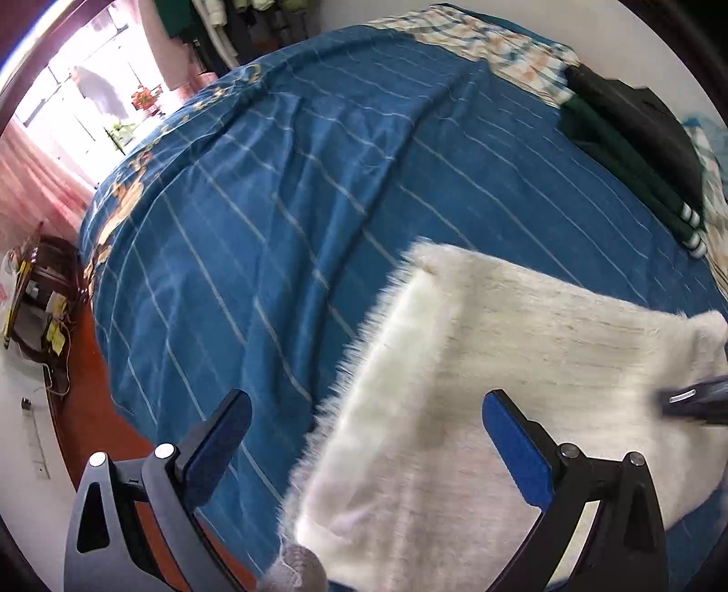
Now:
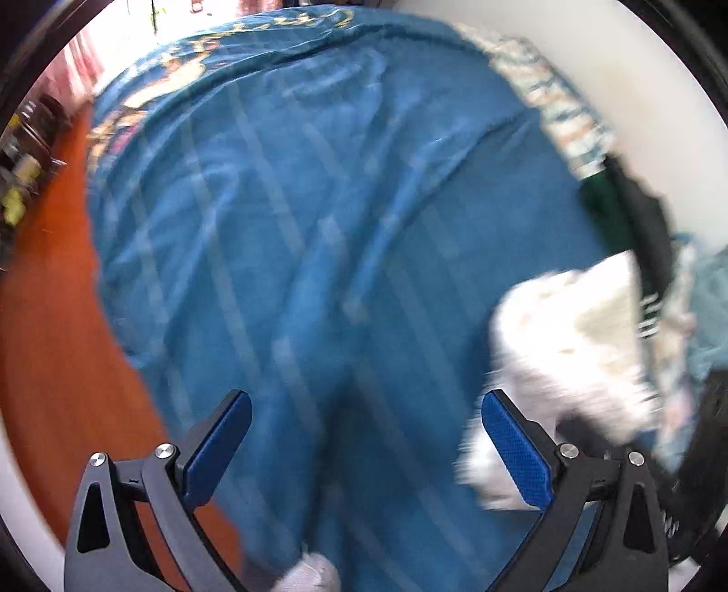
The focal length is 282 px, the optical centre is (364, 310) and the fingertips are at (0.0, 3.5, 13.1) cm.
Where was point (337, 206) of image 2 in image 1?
[261, 283]
